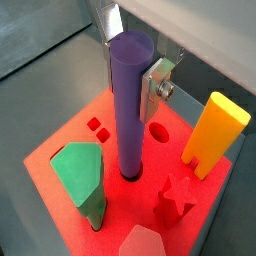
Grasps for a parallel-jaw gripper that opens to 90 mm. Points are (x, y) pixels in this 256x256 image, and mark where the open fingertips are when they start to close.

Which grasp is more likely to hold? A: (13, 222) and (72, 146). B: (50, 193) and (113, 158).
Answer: B

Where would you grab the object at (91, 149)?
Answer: [[53, 204], [115, 164]]

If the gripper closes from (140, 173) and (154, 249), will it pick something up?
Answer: No

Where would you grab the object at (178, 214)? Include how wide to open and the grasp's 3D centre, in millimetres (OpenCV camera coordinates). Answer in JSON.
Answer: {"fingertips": [[153, 182], [191, 229]], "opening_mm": 57, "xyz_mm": [57, 70, 190]}

